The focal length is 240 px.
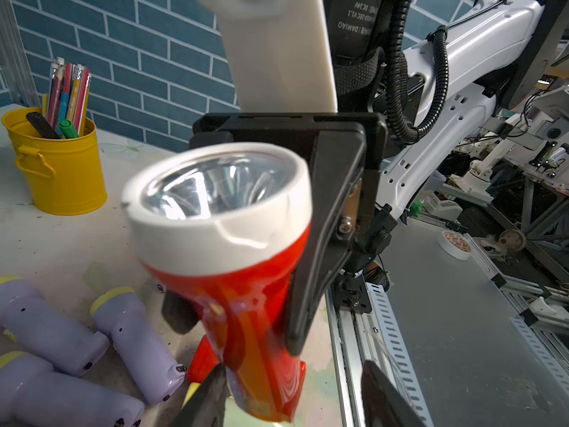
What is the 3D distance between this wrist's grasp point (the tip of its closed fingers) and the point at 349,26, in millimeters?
165

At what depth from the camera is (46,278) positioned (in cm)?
30.2

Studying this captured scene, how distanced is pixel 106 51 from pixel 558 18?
75.6 centimetres

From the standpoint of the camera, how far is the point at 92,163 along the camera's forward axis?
0.37 m

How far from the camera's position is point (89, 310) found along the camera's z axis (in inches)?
11.24

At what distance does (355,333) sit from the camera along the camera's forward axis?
0.37 metres

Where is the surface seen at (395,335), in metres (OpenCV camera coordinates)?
(0.188, 0.193, 0.385)

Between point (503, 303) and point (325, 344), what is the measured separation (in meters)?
0.52

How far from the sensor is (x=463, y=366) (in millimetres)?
376

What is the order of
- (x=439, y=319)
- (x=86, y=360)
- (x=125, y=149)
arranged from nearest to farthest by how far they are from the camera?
(x=86, y=360), (x=439, y=319), (x=125, y=149)

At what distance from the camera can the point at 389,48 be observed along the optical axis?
15.2cm

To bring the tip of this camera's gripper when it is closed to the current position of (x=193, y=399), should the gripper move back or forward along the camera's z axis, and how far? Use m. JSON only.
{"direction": "back", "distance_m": 0.021}

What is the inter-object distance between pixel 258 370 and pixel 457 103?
1.314 feet

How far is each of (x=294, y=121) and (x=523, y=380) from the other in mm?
601

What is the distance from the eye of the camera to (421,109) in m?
0.22

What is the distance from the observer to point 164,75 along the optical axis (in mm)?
583

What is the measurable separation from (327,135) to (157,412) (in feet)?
0.94

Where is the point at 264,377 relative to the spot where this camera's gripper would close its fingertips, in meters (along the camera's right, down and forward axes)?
(-0.011, -0.003, -0.012)

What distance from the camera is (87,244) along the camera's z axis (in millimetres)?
353

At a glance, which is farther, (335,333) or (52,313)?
(335,333)

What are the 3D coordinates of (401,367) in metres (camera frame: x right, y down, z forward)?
(0.178, 0.219, 0.342)

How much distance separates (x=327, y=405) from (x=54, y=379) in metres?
0.27

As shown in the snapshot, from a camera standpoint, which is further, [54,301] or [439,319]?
[439,319]

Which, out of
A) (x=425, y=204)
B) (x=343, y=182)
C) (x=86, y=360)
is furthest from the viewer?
(x=425, y=204)

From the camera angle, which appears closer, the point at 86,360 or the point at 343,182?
the point at 343,182

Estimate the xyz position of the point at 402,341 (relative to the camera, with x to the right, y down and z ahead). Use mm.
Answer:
(198, 200, 379)

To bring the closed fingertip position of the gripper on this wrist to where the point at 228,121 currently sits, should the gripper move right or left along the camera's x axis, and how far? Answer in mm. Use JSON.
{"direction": "left", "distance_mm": 32}
